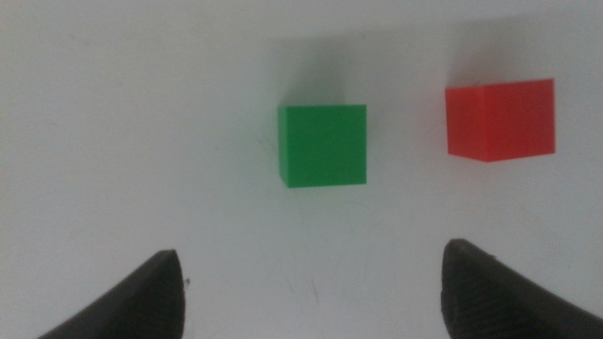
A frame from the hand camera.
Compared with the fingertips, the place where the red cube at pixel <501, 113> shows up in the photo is higher.
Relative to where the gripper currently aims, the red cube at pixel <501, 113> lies 0.115 m right and 0.012 m up.
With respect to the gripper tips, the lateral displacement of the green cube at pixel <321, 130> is 0.008 m right.
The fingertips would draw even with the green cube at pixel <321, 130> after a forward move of 0.143 m.
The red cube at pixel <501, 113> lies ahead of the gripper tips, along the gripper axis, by 0.150 m.
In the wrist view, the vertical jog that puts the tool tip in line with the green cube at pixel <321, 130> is 0.003 m up.
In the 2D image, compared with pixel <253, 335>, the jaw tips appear higher.
